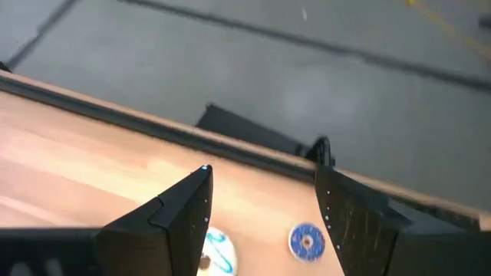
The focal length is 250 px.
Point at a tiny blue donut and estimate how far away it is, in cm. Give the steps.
Location: (305, 238)
Opposite edges: (288, 242), (324, 242)
Size in pixels = 324 − 288 = 36 px
Actual size ≈ 5.0 cm
Depth = focal length × actual size ÷ size in pixels = 250 × 5.0 ÷ 36 = 34.7 cm
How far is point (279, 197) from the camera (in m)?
0.373
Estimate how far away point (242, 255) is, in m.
0.335
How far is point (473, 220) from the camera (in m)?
0.360
